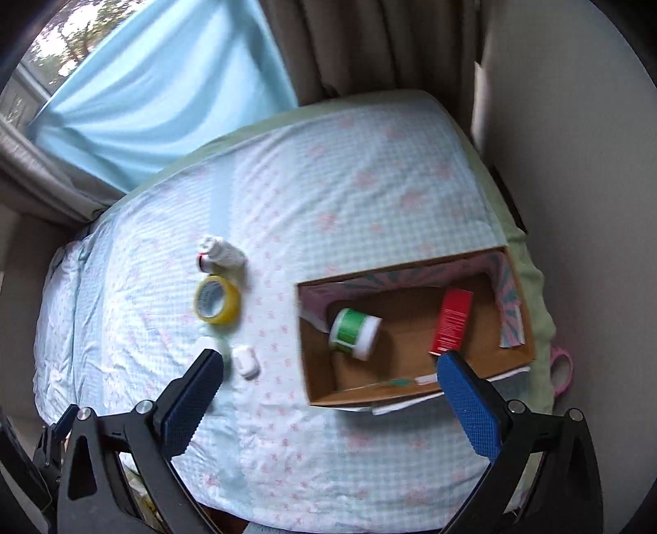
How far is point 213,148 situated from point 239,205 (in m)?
0.296

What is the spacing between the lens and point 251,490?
0.357 metres

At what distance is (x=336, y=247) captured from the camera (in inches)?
18.40

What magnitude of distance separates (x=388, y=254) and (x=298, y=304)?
0.189 metres

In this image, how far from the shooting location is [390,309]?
41.0 centimetres

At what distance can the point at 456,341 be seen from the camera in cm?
32.9

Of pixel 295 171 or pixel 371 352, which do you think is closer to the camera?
pixel 371 352

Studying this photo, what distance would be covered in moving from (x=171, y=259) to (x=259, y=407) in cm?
44.5

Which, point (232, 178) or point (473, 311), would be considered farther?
point (232, 178)

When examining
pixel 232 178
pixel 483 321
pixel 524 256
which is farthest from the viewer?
pixel 232 178

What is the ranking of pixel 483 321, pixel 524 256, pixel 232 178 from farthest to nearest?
pixel 232 178 → pixel 524 256 → pixel 483 321

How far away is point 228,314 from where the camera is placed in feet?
1.533

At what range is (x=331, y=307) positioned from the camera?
1.416ft

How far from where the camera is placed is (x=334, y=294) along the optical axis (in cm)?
40.0

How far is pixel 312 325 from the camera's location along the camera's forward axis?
0.372m

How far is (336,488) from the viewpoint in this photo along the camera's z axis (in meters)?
0.333

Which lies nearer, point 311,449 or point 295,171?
point 311,449

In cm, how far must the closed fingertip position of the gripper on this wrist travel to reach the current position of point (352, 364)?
29.1

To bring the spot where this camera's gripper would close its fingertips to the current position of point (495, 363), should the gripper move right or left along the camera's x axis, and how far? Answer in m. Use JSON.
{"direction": "right", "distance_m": 0.230}

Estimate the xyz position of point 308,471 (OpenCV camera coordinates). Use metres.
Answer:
(-0.037, 0.341, 0.356)

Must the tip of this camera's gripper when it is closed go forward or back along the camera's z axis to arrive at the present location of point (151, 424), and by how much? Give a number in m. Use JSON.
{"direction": "back", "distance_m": 0.070}

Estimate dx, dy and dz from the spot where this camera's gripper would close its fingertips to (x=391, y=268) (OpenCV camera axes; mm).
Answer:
(84, -53, 204)

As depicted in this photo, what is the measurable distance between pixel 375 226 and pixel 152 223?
0.685m

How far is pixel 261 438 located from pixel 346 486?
182 mm

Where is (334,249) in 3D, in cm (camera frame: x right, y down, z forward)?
(0.9, -5.9, 46.8)

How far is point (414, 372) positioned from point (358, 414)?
115 mm

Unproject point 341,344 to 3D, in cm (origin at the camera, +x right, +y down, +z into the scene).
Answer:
(1.7, 9.0, 35.3)
